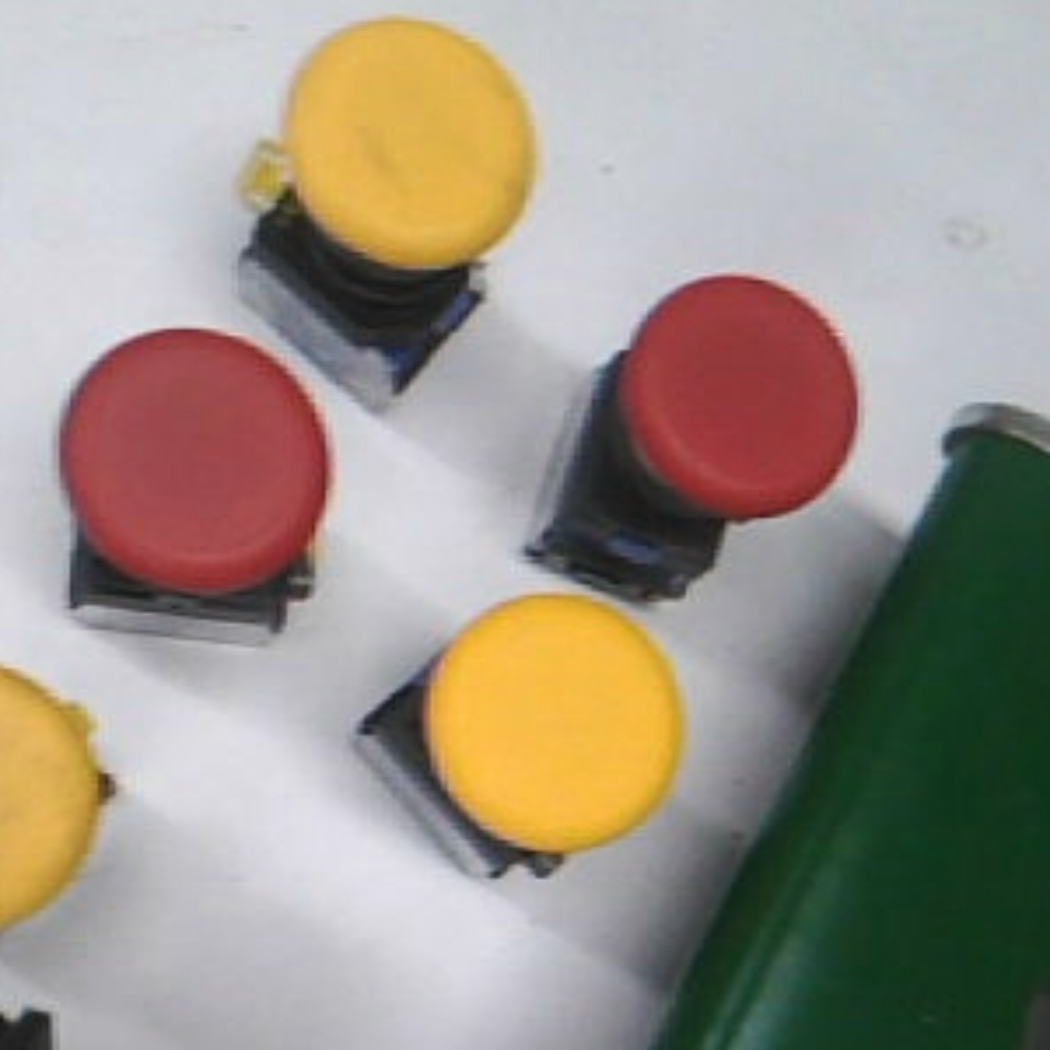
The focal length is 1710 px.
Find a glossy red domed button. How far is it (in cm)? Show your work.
Pixel: (740, 411)
Edges: (654, 311), (827, 484)
Size in pixels = √((827 − 654)² + (484 − 311)²) = 245 px
Real size ≈ 3.7 cm
Depth = focal length × real size ÷ size in pixels = 1710 × 3.7 ÷ 245 = 25.8 cm
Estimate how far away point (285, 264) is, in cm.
29.3
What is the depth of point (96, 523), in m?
0.239
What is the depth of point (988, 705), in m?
0.271
